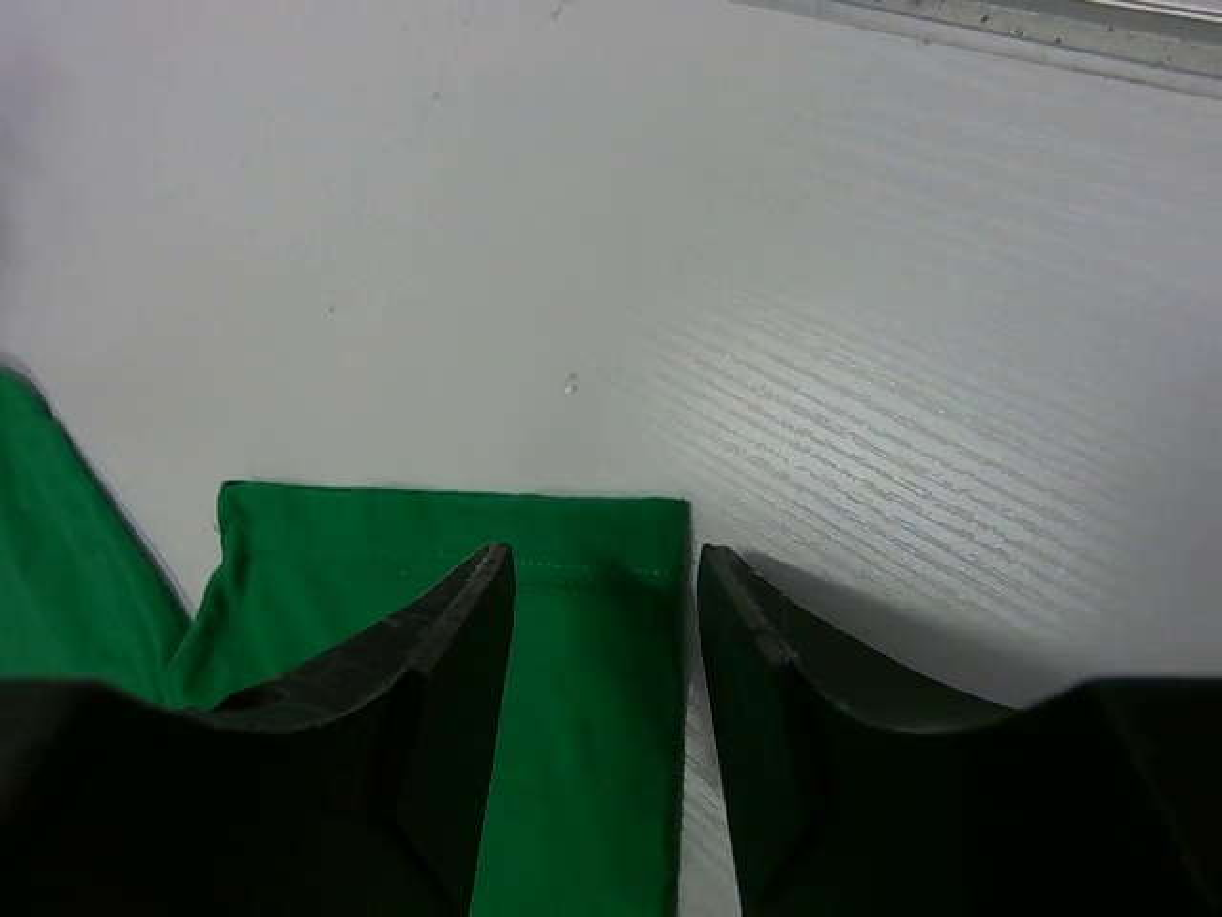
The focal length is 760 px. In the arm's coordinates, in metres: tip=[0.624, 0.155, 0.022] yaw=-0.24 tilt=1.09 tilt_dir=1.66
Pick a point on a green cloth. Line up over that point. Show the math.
Green cloth: pixel (319, 562)
Spot straight below the gripper: (641, 560)
Gap right in the picture ≈ -0.108 m
Gap up in the picture ≈ 0.000 m
Picture right, in the arm's axes = (cos(yaw), sin(yaw)) = (cos(-0.24), sin(-0.24)) = (0.971, -0.238)
Picture up, in the arm's axes = (-sin(yaw), cos(yaw)) = (0.238, 0.971)
Move = gap right × picture right + gap up × picture up = -0.108 × (0.971, -0.238) + 0.000 × (0.238, 0.971) = (-0.105, 0.026) m
Target = tip + move = (0.624, 0.155) + (-0.105, 0.026) = (0.519, 0.181) m
Length of the move = √((-0.105)² + 0.026²) = 0.108 m
Lined up already (within 0.02 m)? 0.108 ≥ 0.02, so no
